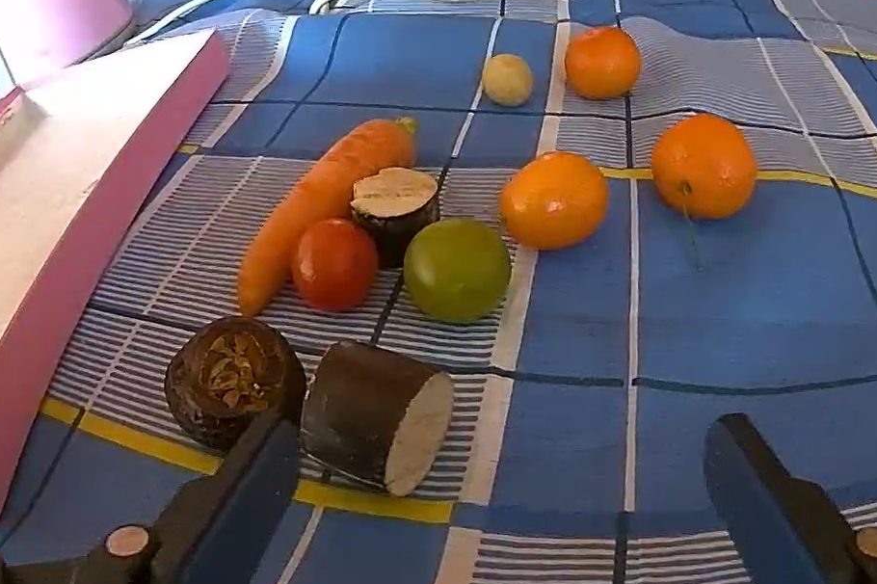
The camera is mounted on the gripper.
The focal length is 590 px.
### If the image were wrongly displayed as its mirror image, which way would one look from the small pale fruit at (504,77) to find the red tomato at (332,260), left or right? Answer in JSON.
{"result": "right"}

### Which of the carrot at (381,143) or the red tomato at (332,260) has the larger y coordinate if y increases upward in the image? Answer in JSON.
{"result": "the carrot"}

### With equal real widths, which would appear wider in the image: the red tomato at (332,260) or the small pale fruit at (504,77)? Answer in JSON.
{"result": "the red tomato"}

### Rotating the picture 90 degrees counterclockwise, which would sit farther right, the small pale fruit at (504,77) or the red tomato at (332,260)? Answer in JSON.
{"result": "the red tomato"}

